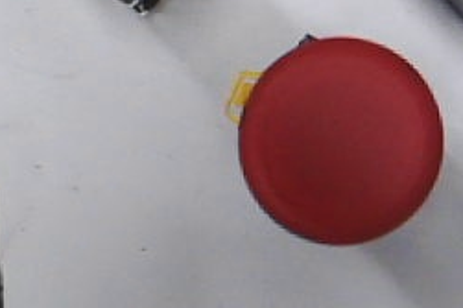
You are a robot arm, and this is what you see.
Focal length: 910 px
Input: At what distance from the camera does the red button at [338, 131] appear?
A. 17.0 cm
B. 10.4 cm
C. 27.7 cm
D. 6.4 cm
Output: A. 17.0 cm
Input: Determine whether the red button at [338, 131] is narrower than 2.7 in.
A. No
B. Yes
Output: B. Yes
